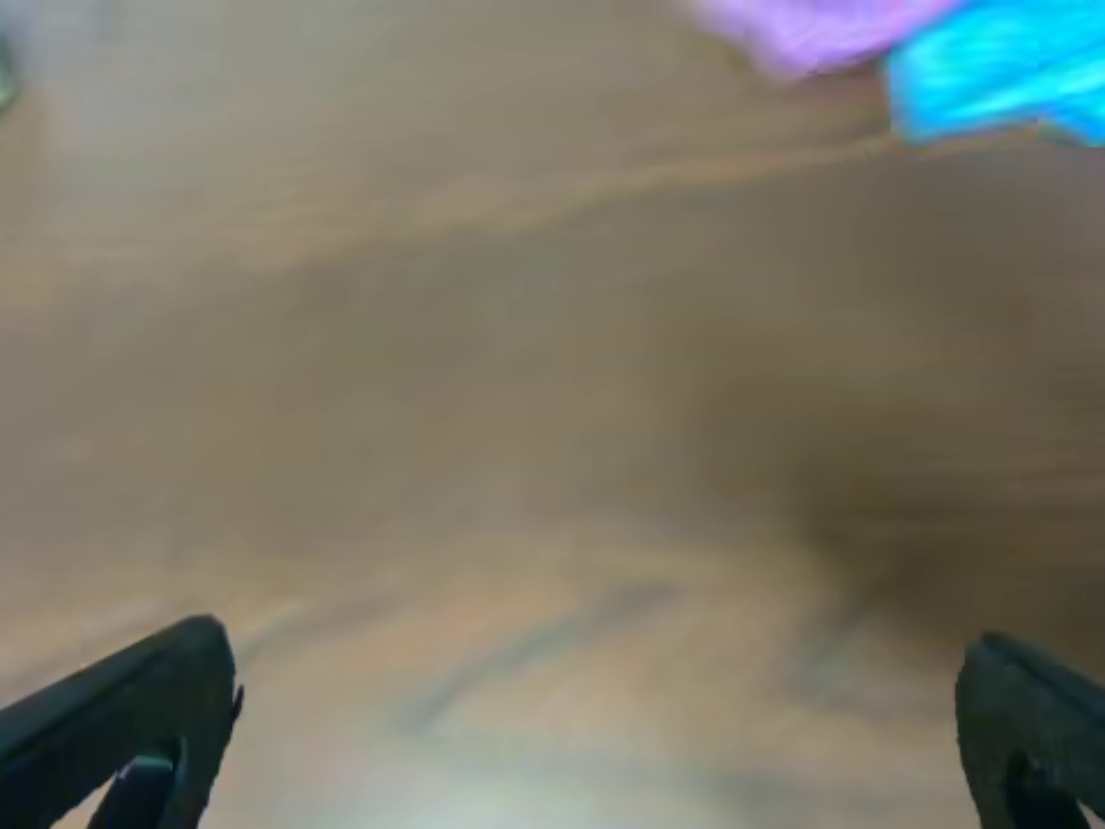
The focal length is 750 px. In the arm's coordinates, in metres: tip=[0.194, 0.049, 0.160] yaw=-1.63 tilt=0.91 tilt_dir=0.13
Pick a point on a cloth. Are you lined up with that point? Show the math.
Cloth: pixel (1080, 65)
Where the gripper would land if lowered vertically: (717, 746)
Offset right in the image ~ 0.167 m
Offset up in the image ~ 0.249 m
Image right, in the arm's axes = (cos(yaw), sin(yaw)) = (cos(-1.63), sin(-1.63)) = (-0.059, -0.998)
Image up, in the arm's axes = (-sin(yaw), cos(yaw)) = (0.998, -0.059)
Move = offset right * image right + offset up * image up = 0.167 * (-0.059, -0.998) + 0.249 * (0.998, -0.059) = (0.239, -0.181) m
Goal = tip + move = (0.194, 0.049) + (0.239, -0.181) = (0.433, -0.132) m
Length of the move = sqrt(0.239**2 + (-0.181)**2) = 0.300 m
Lined up (within 0.02 m)? 0.300 >= 0.02, so no
